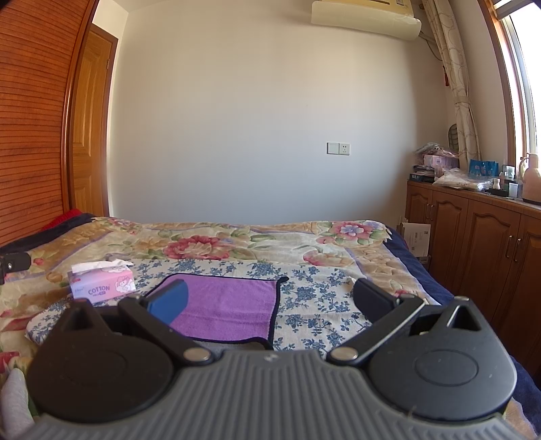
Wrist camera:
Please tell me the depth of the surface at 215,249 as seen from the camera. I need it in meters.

Close to 0.874 m.

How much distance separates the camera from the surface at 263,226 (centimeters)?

That's 110.2 cm.

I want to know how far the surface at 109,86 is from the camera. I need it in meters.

Roughly 1.608 m.

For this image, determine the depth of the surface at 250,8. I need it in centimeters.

I'd estimate 148.0 cm.

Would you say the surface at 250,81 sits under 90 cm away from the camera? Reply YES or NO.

NO.

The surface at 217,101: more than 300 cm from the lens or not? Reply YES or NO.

NO.

